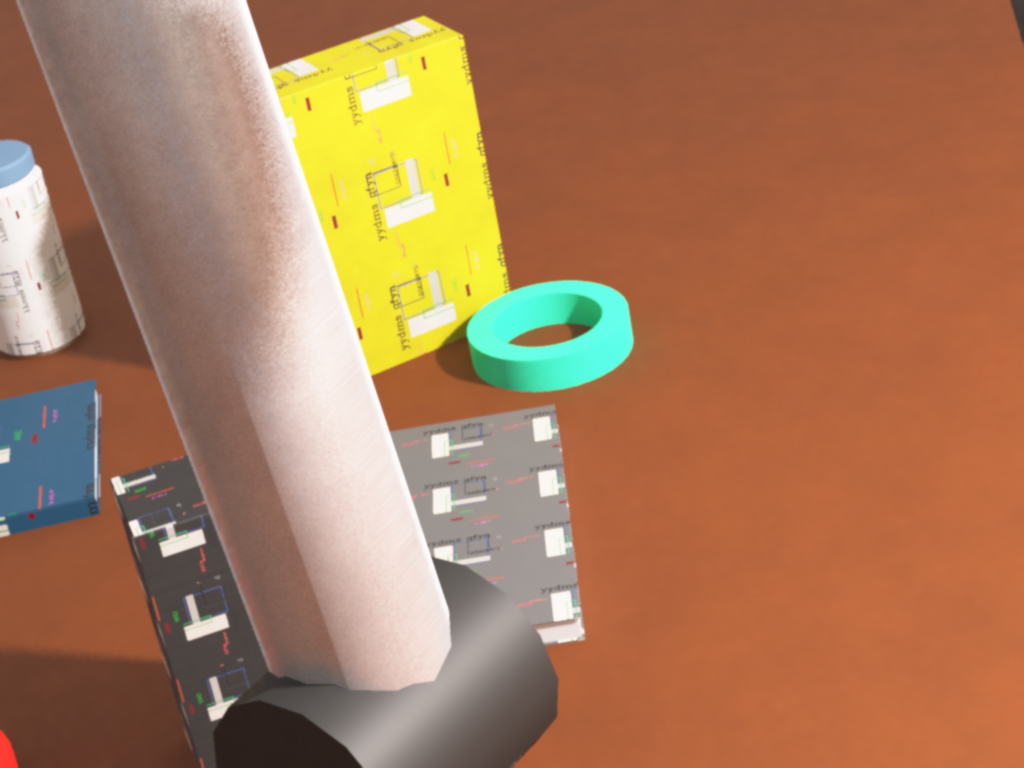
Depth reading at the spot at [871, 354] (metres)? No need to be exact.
That's 1.4 meters.

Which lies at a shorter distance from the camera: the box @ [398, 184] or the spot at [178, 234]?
Closer: the spot at [178, 234]

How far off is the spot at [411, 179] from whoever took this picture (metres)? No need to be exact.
1.5 meters from the camera.

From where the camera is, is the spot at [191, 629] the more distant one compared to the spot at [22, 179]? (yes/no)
no

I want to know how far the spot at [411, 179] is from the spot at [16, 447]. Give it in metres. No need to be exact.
I get 0.3 meters.

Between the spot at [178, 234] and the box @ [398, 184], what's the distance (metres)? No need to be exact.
They're about 0.7 meters apart.

